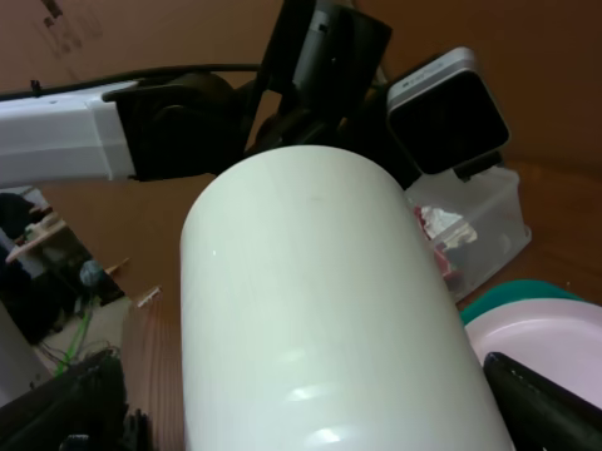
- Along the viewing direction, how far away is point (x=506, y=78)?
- 62.7 cm.
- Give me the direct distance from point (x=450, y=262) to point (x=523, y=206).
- 20.6 cm.
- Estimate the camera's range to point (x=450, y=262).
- 48.8 cm.
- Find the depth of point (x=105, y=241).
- 93.8 cm.
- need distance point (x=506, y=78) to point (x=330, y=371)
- 68.9 cm.
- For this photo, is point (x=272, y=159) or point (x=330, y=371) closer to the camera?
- Point (x=330, y=371).
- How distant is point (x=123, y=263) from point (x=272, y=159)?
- 96.7 cm.
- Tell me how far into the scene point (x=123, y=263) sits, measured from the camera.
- 97.0 cm.
